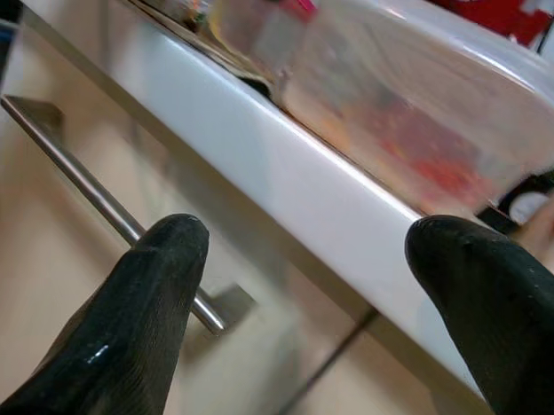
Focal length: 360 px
Give me the difference in range between the spot at (36,83) and the spot at (142,254), the first being farther. Use centimeters. Reply in plain English.
=> Taking the spot at (142,254) as the reference, the spot at (36,83) is farther away by 19.9 cm.
Give me the difference in range between the spot at (297,90) and the spot at (516,368), the first being farther. Use centimeters. Reply in plain English.
=> Taking the spot at (516,368) as the reference, the spot at (297,90) is farther away by 10.8 cm.
Give me the difference in range between the spot at (8,232) and the spot at (346,25), the first being farther. Use centimeters. Reply in plain English.
=> Taking the spot at (346,25) as the reference, the spot at (8,232) is farther away by 15.0 cm.
